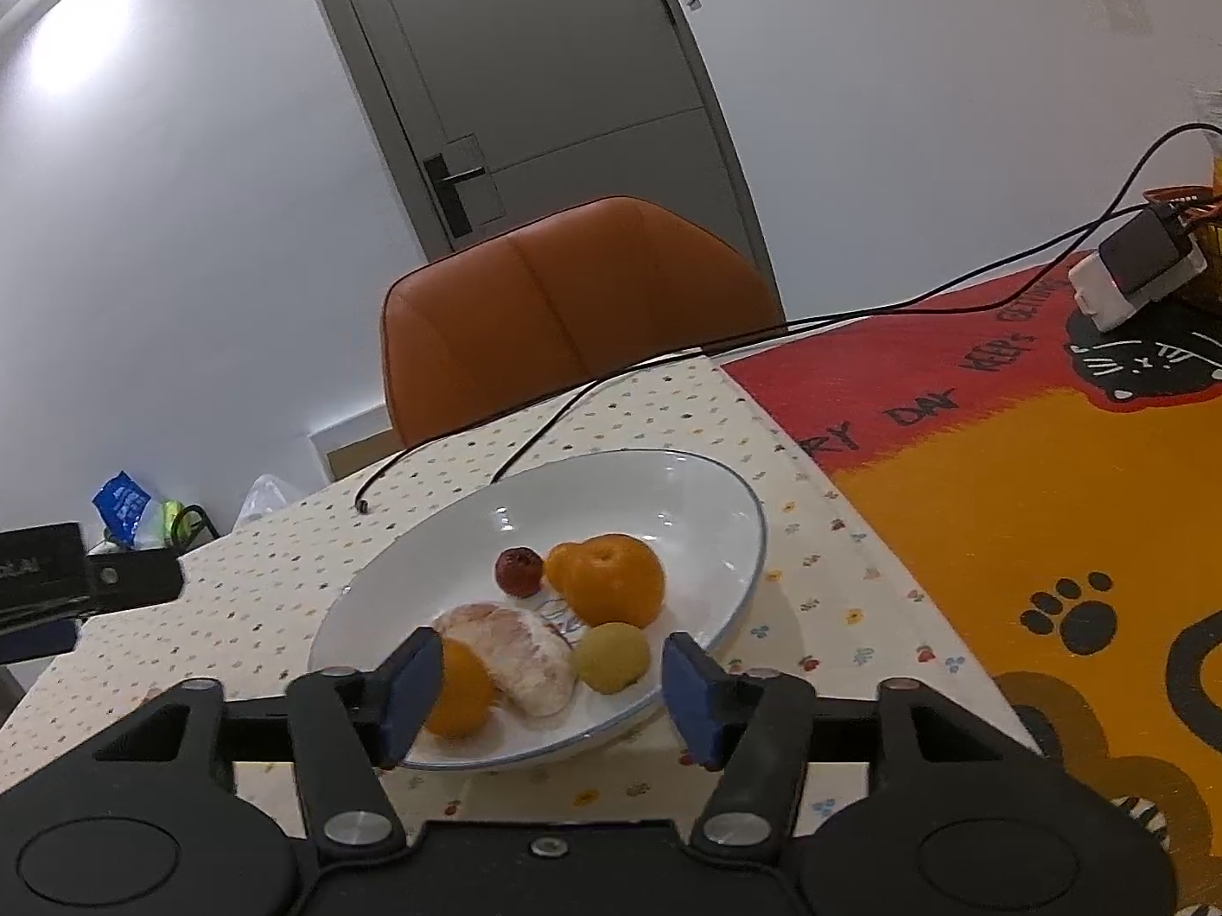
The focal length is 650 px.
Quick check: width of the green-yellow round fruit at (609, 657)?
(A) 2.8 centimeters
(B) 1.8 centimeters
(A) 2.8 centimeters
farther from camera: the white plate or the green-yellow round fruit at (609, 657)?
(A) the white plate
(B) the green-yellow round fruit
(A) the white plate
